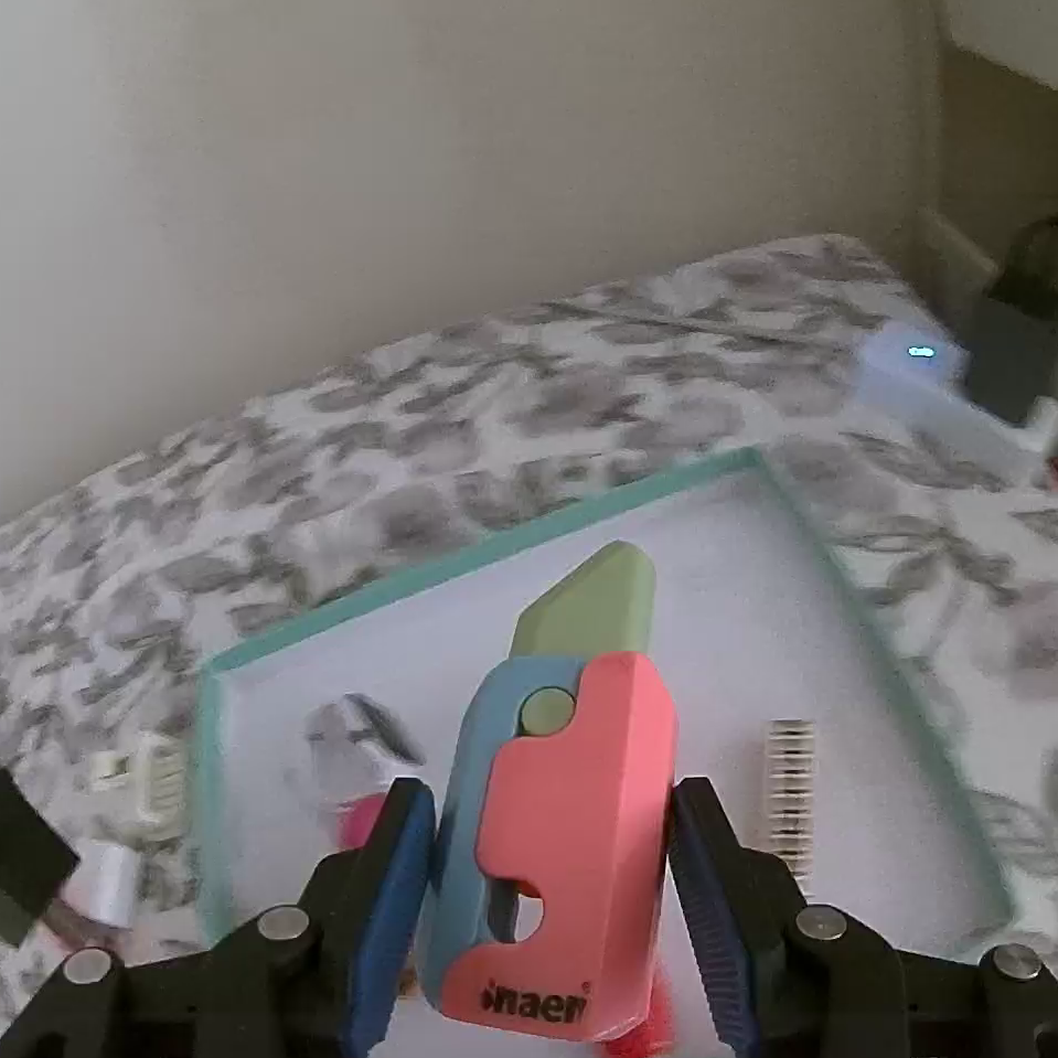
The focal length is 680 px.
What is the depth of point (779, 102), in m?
0.375
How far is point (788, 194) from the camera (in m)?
0.438
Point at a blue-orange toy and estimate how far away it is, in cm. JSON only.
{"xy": [558, 787], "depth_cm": 11.0}
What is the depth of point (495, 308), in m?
0.503
